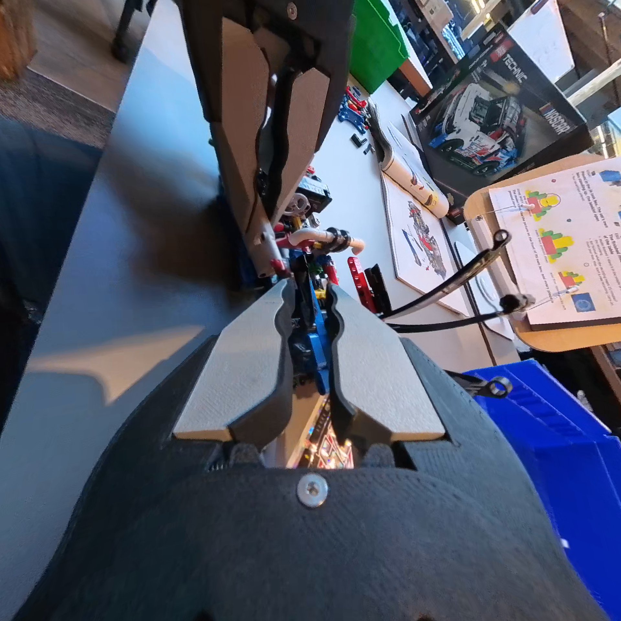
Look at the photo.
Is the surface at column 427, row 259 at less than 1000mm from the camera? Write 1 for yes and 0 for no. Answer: 1
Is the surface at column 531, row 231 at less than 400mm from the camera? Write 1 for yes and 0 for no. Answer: 0
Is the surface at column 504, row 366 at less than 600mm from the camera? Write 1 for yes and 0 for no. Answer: 1
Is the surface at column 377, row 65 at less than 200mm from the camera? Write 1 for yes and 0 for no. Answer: 0
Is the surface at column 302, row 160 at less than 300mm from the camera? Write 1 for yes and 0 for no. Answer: 1
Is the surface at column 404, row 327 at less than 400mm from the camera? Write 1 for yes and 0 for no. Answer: 1
